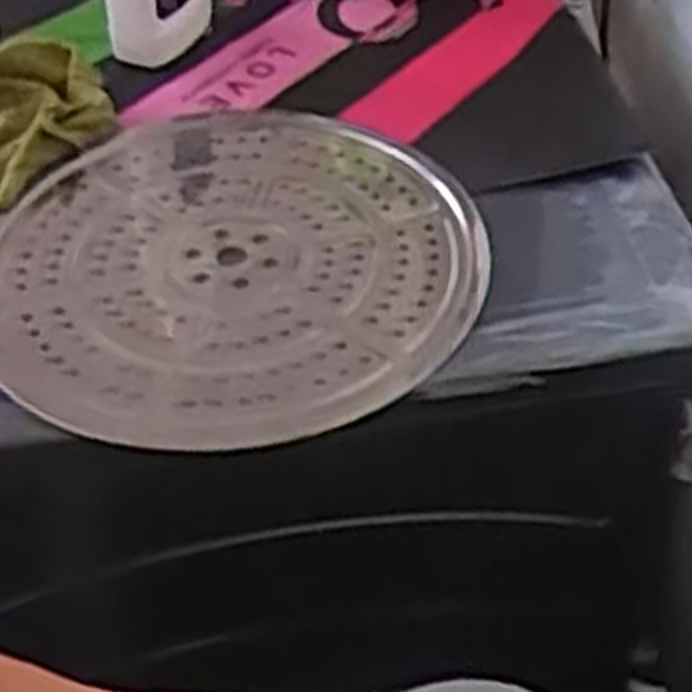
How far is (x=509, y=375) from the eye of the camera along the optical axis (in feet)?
2.236

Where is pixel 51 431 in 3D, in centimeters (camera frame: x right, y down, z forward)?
(-14.0, 4.0, 64.7)

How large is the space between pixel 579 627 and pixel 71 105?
46.1 centimetres

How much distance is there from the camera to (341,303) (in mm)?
714

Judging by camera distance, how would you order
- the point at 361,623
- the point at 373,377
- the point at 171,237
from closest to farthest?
the point at 373,377
the point at 171,237
the point at 361,623

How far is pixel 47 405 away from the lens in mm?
657

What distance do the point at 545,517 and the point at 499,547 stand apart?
3.4 centimetres

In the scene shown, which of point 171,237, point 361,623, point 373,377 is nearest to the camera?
point 373,377

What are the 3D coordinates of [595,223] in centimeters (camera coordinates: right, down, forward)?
(14.6, -7.2, 76.1)

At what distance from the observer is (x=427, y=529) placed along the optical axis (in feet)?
2.526

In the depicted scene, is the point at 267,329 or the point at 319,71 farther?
the point at 319,71

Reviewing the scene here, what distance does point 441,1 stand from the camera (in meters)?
0.929

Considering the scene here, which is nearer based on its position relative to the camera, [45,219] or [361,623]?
[45,219]

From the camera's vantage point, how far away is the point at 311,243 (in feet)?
2.449

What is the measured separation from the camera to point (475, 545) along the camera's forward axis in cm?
78.6

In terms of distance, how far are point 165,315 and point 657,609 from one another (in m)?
0.399

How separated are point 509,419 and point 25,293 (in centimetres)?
26.8

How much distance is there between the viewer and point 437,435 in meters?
0.705

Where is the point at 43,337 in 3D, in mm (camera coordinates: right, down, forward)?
(-156, -5, 696)

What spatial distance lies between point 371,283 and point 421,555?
0.174 metres

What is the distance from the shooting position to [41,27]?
86.2 cm

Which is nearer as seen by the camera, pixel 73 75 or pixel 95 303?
pixel 95 303

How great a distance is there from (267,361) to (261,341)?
1.7 cm
